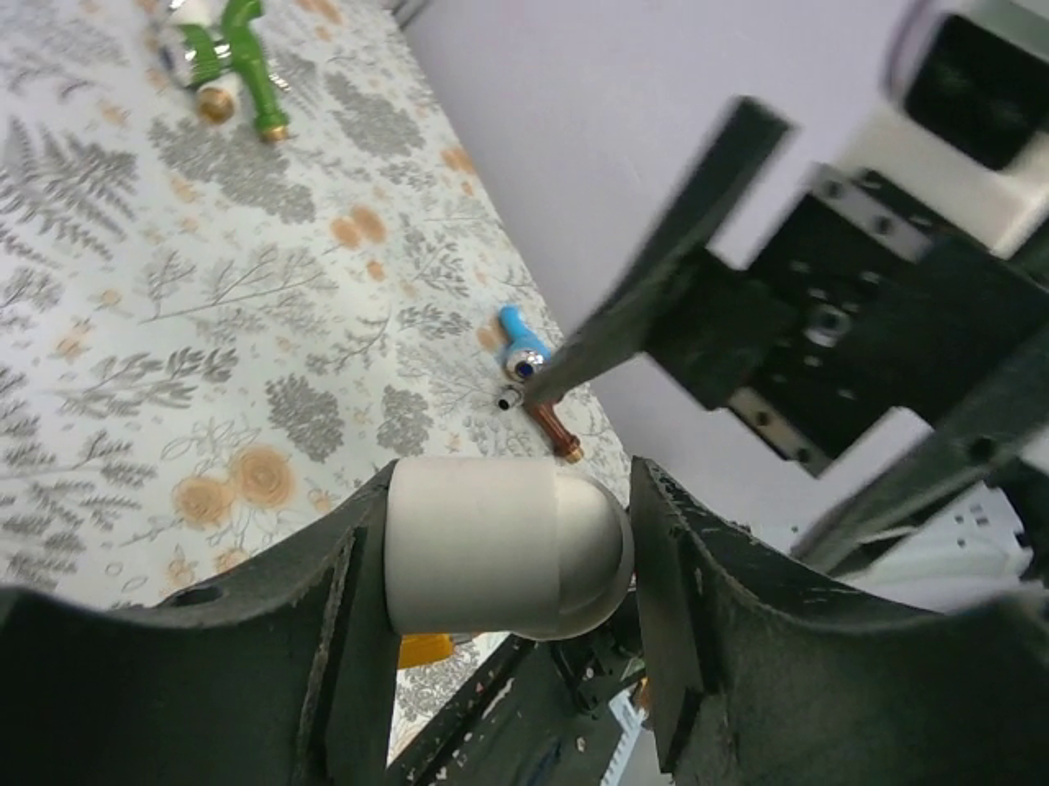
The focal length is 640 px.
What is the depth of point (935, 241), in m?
0.194
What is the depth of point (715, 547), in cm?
9.4
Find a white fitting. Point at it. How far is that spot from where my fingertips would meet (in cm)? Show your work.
Where the fingertips would meet: pixel (525, 479), depth ≈ 14.9 cm
White fitting: pixel (500, 544), depth ≈ 11.1 cm
Forward = object depth - fingertip depth = 11.1 - 14.9 = -3.8 cm
Right of the fingertips ≈ -0.4 cm
Down from the fingertips ≈ 0.6 cm
Straight-line distance = √(forward² + right² + down²) = √((-3.8)² + (-0.4)² + 0.6²) = 3.9 cm
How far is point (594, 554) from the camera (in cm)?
11.5
